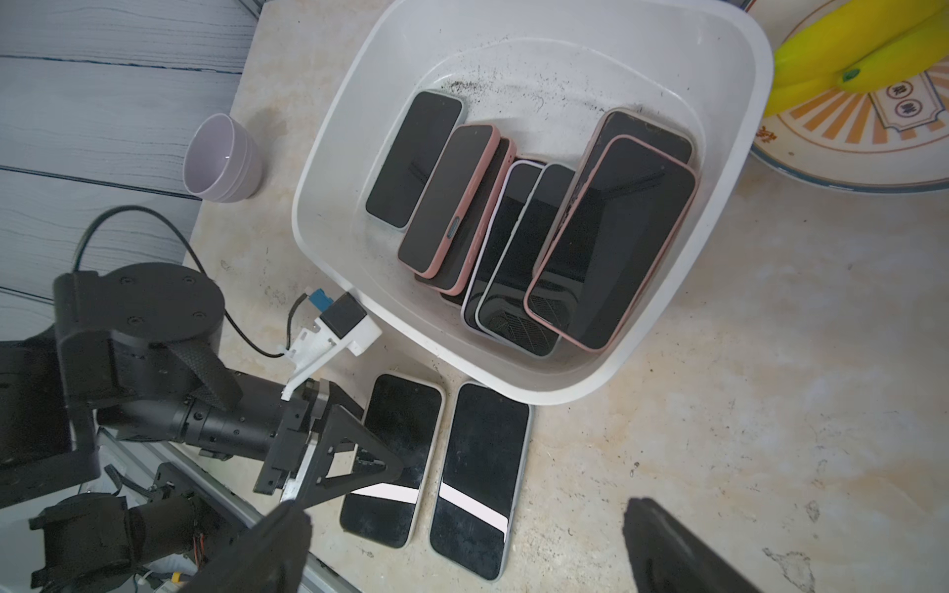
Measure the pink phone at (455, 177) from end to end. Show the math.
Physical span ≈ 15.2 cm
Opposite edges: (412, 269), (481, 124)
Apparent span = √((481 − 412)² + (269 − 124)²) = 161 px
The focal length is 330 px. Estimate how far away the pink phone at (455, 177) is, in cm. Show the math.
Depth = focal length × physical span ÷ apparent span = 330 × 15.2 ÷ 161 = 31.2 cm
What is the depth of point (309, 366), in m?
0.258
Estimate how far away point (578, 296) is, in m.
0.262
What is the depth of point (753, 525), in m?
0.220
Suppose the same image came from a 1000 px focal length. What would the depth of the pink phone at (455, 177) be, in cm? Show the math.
Depth = focal length × physical span ÷ apparent span = 1000 × 15.2 ÷ 161 = 94.4 cm
